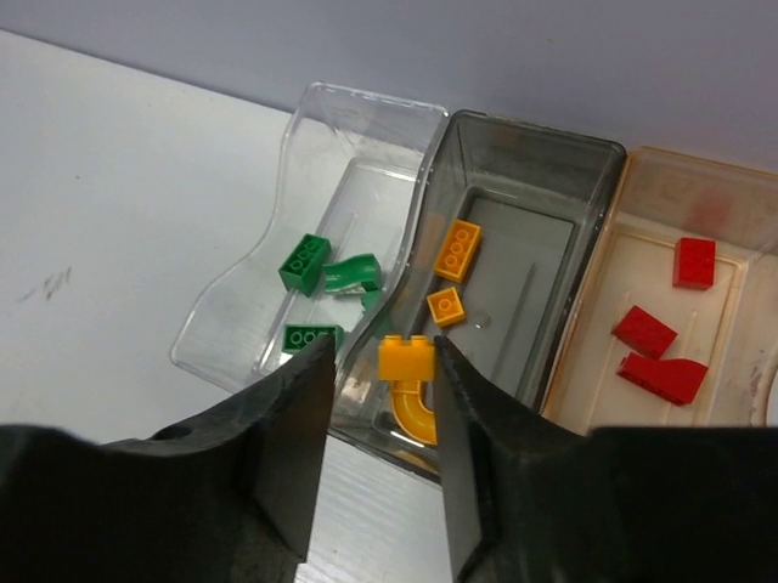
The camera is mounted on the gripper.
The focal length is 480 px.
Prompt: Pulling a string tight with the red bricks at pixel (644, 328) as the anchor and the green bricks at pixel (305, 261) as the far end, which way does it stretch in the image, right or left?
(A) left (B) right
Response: A

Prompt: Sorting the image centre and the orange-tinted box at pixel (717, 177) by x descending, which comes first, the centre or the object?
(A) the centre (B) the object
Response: B

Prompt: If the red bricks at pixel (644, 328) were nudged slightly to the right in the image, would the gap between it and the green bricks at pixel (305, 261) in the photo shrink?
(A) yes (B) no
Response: B

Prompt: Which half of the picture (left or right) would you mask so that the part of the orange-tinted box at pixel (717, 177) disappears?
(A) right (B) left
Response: A

